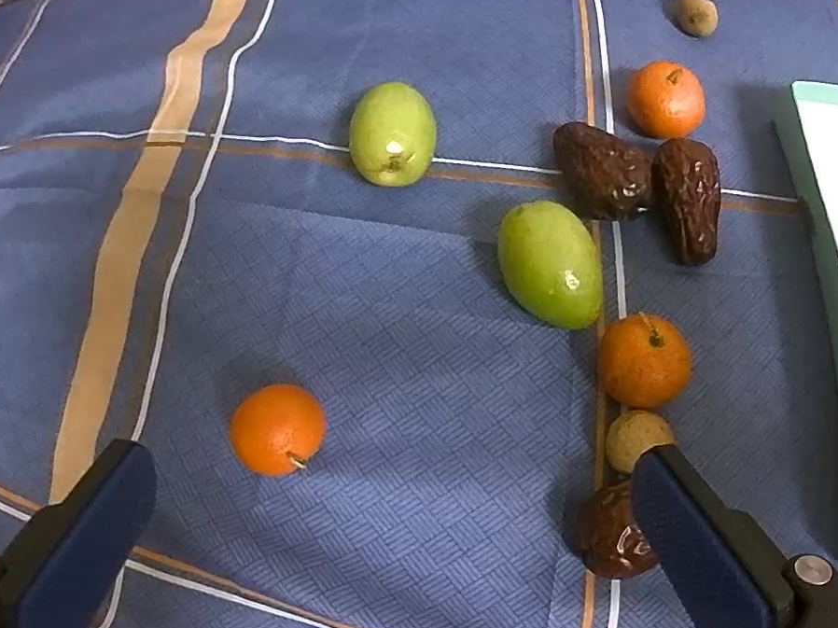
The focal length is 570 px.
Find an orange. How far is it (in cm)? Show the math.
Pixel: (277, 429)
Edge pixels: (255, 391), (299, 467)
Apparent size = sqrt((299 - 255)^2 + (467 - 391)^2) = 88 px
True size ≈ 3.1 cm
Depth = focal length * true size / apparent size = 570 * 3.1 / 88 = 20.1 cm
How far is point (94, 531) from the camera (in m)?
0.077
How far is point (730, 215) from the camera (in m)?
0.228
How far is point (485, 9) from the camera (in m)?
0.299
